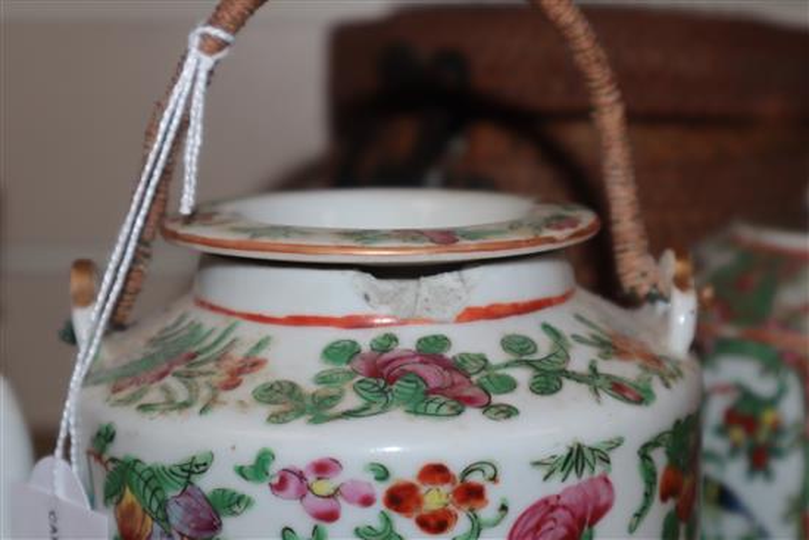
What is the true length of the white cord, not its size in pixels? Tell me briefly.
The maximum extent of the white cord is roughly 8.7 cm.

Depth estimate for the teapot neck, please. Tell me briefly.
The estimated depth of the teapot neck from the camera is 32.6 cm.

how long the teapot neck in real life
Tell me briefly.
The longest measurement of the teapot neck is around 7.0 cm.

